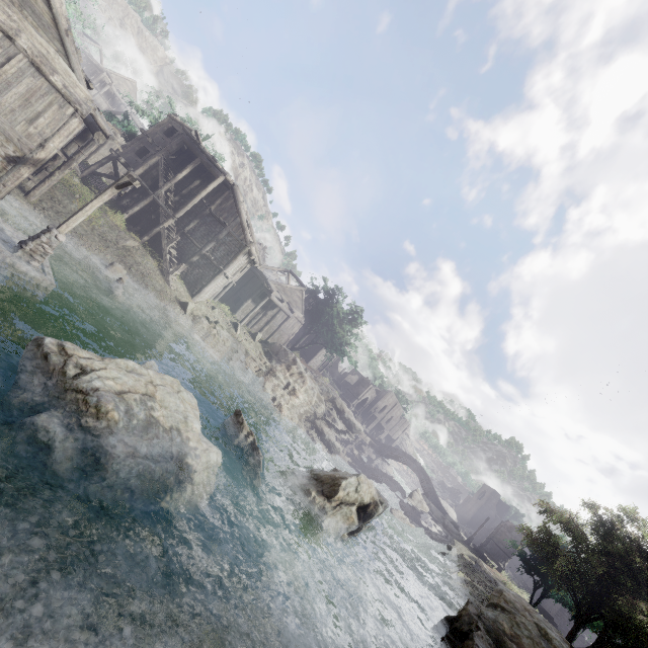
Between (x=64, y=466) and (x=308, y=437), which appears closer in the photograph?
(x=64, y=466)

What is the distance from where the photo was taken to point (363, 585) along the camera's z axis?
48.7 feet

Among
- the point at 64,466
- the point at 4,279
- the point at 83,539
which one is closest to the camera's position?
the point at 83,539

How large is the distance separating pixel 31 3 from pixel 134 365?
12060 mm

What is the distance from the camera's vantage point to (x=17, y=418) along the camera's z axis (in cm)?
758

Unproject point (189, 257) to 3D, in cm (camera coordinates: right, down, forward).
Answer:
(-1134, -561, 2739)

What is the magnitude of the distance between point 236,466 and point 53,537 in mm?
8496

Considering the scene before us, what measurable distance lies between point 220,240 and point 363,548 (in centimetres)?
2494

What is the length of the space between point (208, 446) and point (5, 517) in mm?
5774

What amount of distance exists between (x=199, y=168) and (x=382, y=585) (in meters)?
32.5

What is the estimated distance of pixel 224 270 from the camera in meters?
27.0

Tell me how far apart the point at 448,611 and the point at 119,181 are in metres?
27.2

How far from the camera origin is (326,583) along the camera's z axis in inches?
505

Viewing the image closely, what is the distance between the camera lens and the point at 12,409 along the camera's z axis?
25.1ft

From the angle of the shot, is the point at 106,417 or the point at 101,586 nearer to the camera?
the point at 101,586

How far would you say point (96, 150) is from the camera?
1496 inches

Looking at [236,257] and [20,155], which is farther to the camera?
[236,257]

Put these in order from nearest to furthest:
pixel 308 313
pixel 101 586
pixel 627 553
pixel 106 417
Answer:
pixel 101 586 < pixel 106 417 < pixel 627 553 < pixel 308 313

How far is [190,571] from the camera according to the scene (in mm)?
8023

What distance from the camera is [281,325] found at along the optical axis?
3844cm

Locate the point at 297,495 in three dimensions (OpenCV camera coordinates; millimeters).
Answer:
(-1229, 7863, 14844)

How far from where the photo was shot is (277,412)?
28359 mm

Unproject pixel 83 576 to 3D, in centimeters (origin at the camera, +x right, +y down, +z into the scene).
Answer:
(-442, 464, 596)
